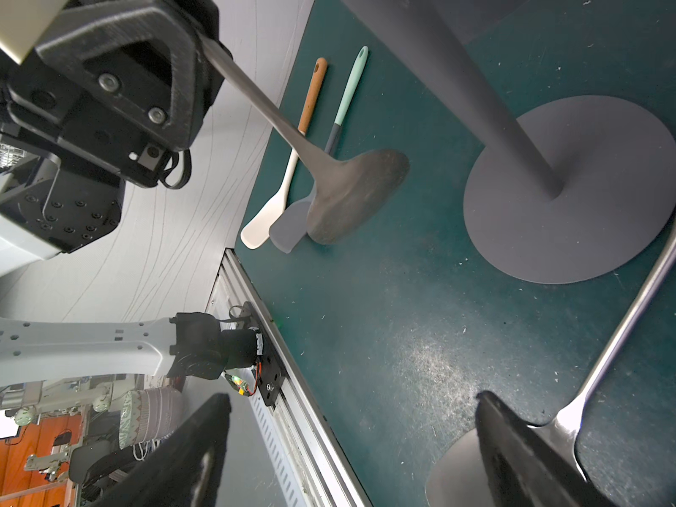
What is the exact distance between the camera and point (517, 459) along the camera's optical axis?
0.071 metres

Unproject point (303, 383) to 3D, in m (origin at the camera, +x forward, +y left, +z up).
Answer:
(0.436, 0.050, -0.182)

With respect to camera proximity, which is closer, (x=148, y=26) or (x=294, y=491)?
(x=148, y=26)

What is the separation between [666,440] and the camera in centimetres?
16.1

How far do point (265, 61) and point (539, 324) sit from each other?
67.4 cm

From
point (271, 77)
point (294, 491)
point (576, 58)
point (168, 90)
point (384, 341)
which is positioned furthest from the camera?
point (271, 77)

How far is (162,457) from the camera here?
6.8 cm

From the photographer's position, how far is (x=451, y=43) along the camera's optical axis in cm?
10.3

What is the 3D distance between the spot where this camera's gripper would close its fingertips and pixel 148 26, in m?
0.172

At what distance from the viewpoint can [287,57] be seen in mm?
633

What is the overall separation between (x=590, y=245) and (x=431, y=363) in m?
0.161

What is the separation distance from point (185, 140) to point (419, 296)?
0.244m

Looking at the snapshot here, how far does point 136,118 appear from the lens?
0.522 feet

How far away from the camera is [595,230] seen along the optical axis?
19.7cm

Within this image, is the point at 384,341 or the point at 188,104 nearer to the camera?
the point at 188,104

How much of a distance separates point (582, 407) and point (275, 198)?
51.8cm

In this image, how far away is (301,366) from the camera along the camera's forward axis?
1.445ft

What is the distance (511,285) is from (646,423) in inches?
4.19

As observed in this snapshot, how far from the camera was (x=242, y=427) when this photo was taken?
1.776 ft

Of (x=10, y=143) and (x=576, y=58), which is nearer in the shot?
(x=10, y=143)

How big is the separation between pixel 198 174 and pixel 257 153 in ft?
0.455

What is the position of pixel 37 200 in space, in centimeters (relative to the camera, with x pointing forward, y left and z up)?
(22.1, 22.5, 3.8)

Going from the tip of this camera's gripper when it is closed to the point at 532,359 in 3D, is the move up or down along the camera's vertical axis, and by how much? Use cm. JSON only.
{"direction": "down", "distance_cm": 2.8}

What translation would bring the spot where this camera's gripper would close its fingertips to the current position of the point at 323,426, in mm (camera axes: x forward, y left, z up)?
(288, 22, -165)

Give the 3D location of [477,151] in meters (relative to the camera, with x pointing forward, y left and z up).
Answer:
(0.276, -0.139, 0.094)

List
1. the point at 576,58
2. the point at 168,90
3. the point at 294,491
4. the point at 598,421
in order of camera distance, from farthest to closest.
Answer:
the point at 294,491
the point at 576,58
the point at 598,421
the point at 168,90

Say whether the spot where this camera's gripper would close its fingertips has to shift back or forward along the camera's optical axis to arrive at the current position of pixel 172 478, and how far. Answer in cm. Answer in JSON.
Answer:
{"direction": "back", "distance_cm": 2.7}
